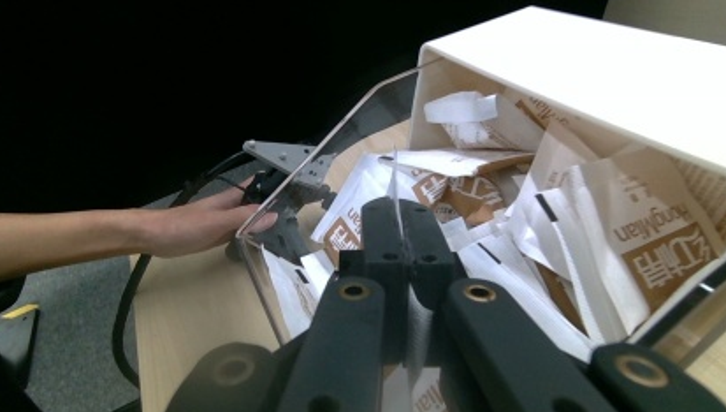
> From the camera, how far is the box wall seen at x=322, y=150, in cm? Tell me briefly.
The camera is 17 centimetres from the box wall seen at x=322, y=150.
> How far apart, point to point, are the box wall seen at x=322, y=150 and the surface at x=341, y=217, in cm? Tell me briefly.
3 centimetres
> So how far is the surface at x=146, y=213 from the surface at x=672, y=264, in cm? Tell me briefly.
About 37 centimetres.
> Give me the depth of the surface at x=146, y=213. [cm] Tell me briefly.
I'd say 35 centimetres.
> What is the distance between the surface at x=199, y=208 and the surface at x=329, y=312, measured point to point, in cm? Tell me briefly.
About 33 centimetres apart.
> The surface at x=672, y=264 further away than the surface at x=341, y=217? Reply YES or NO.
NO
